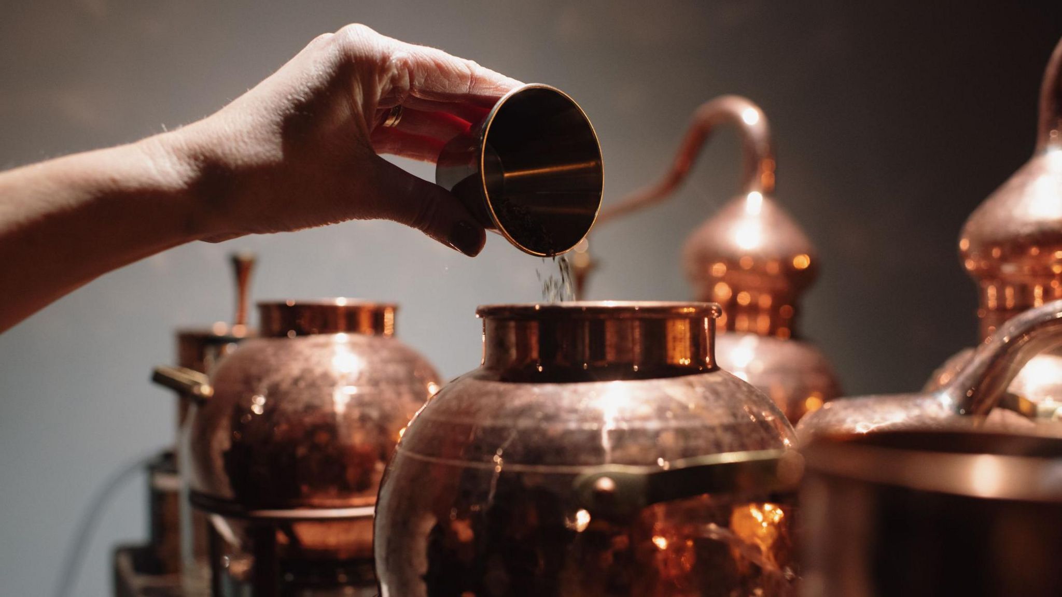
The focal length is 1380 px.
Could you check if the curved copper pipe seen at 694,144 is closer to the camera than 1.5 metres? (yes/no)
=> yes
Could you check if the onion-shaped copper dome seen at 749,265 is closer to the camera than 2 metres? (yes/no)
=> yes
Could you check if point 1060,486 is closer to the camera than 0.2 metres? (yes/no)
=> no
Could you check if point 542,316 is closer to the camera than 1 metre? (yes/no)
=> yes
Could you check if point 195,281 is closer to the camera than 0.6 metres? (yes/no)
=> no
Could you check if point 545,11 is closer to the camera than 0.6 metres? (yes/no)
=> no
